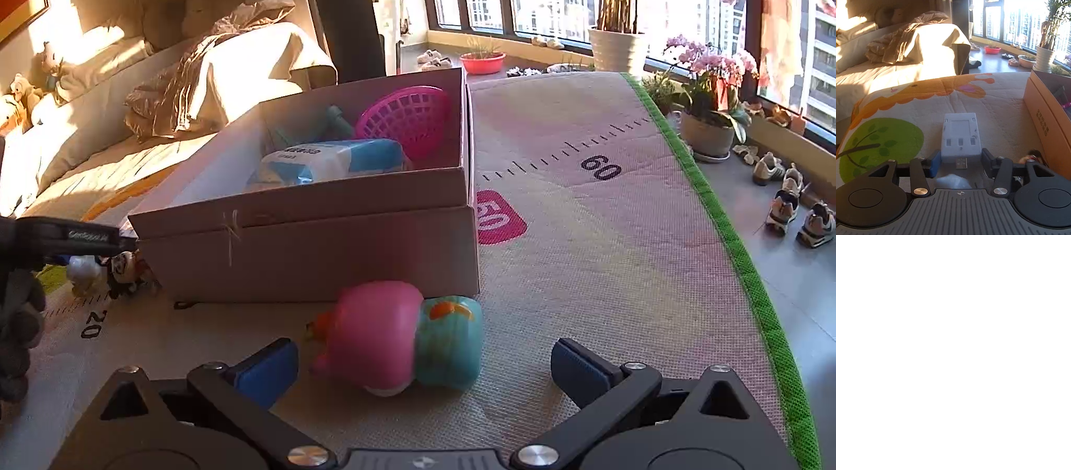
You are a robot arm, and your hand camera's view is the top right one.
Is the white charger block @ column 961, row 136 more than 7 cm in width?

No.

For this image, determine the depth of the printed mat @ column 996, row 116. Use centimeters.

Roughly 22.6 cm.

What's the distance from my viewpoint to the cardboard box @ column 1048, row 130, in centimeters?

Roughly 15.7 cm.

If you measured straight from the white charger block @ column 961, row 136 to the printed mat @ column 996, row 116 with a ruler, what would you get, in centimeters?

Roughly 9.9 cm.

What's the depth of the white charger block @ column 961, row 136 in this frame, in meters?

Roughly 0.152 m.

